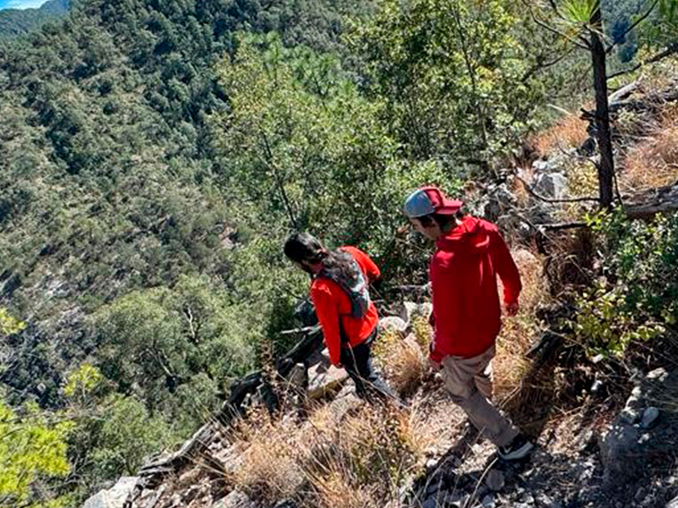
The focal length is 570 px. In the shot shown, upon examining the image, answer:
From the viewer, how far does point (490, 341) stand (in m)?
3.00

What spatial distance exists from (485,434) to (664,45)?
269cm

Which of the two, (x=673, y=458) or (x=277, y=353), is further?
(x=277, y=353)

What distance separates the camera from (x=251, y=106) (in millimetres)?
15313

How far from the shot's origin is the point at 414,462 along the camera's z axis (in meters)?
3.26

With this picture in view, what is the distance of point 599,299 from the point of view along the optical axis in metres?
2.92

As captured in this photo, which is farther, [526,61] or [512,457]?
[526,61]

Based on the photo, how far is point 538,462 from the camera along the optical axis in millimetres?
2959

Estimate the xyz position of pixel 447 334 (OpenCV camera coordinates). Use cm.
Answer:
(53, 40, 294)

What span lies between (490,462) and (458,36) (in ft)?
28.5

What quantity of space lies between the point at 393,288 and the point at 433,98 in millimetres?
5003

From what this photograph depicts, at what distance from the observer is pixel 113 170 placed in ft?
234

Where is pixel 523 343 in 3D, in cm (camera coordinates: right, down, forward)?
(110, 53, 361)

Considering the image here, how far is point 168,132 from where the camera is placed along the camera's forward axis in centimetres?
7496

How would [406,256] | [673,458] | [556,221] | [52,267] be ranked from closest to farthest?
[673,458], [556,221], [406,256], [52,267]

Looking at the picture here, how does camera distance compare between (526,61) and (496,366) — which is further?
(526,61)

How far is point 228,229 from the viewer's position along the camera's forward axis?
61.0 metres

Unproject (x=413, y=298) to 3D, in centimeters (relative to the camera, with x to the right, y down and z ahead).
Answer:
(77, 46, 624)

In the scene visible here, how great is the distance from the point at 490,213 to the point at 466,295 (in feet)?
11.0

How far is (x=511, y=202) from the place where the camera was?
5.79 m

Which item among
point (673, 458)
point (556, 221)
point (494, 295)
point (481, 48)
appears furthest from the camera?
point (481, 48)

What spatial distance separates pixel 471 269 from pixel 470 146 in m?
8.11

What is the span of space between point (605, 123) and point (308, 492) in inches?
103
